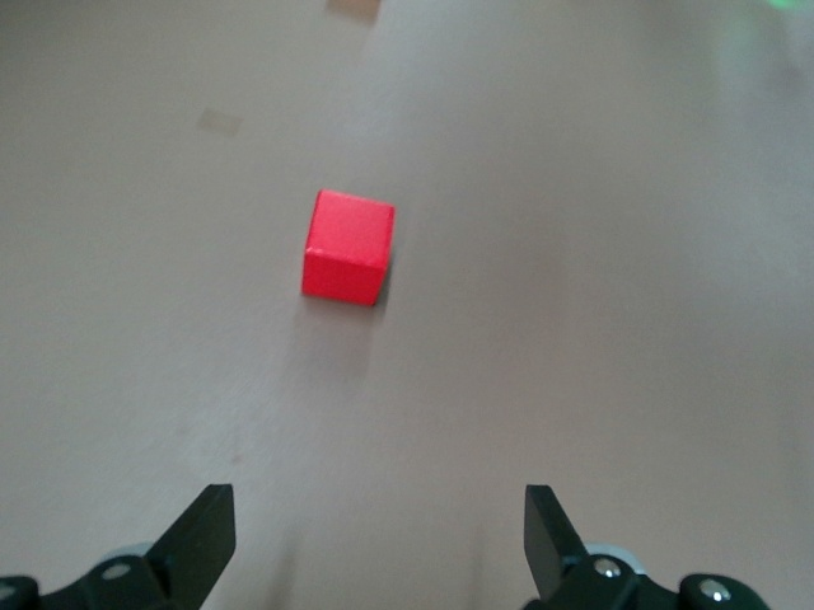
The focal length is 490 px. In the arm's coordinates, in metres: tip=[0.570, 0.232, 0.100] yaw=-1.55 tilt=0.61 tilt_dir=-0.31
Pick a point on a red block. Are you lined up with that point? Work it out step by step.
Red block: at (351, 228)
Going straight down, the gripper lands at: (348, 523)
Gap right in the picture ≈ -0.008 m
Gap up in the picture ≈ 0.159 m
Picture right, in the arm's axes = (cos(yaw), sin(yaw)) = (cos(-1.55), sin(-1.55)) = (0.021, -1.000)
Picture up, in the arm's axes = (-sin(yaw), cos(yaw)) = (1.000, 0.021)
Move = gap right · picture right + gap up · picture up = -0.008 · (0.021, -1.000) + 0.159 · (1.000, 0.021) = (0.159, 0.011) m
New position = tip + move = (0.570, 0.232) + (0.159, 0.011) = (0.729, 0.243) m
Length of the move = √(0.159² + 0.011²) = 0.159 m
Lined up (within 0.02 m)? 0.159 ≥ 0.02, so no
